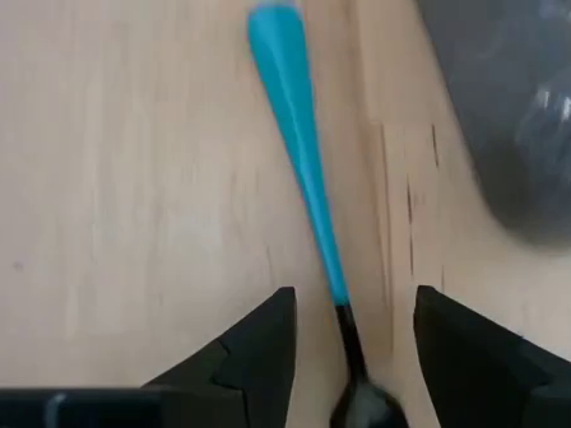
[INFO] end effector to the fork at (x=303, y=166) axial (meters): 0.028
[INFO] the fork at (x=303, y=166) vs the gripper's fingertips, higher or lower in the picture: higher
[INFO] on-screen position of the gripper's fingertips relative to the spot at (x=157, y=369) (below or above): above
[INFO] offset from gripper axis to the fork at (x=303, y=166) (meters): left 0.016, then up 0.030
